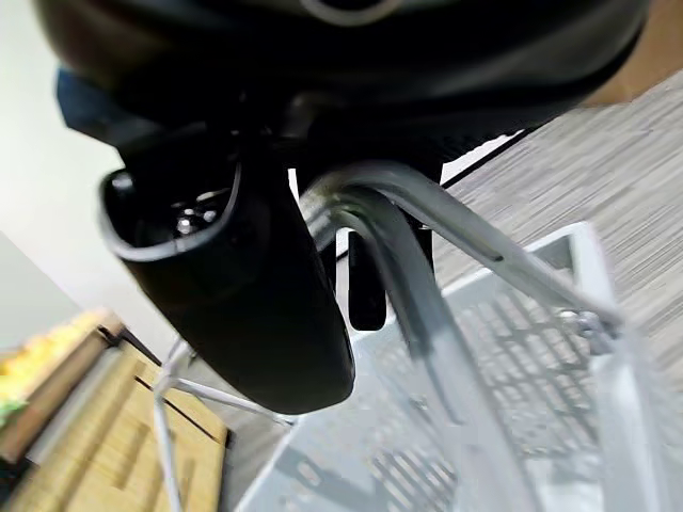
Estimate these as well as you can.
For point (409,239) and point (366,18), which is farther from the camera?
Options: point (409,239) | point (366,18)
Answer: point (409,239)
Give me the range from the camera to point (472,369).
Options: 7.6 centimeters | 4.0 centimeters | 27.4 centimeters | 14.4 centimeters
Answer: 7.6 centimeters
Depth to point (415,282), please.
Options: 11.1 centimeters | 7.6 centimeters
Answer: 7.6 centimeters
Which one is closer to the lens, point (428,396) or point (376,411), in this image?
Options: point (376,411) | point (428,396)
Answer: point (428,396)
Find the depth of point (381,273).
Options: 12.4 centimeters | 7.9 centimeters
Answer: 7.9 centimeters
